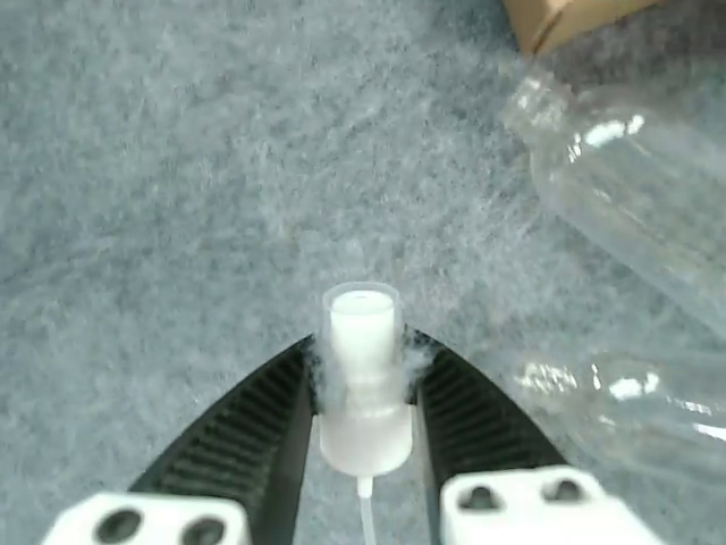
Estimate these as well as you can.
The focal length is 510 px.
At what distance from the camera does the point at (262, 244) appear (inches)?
Around 7.4 in.
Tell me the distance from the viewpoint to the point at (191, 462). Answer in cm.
Looks like 8.8 cm.
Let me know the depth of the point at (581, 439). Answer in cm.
The point at (581, 439) sits about 18.2 cm away.
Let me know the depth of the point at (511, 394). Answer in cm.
The depth is 18.3 cm.
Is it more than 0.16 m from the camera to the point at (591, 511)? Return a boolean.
false
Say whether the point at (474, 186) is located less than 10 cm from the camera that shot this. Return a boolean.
false
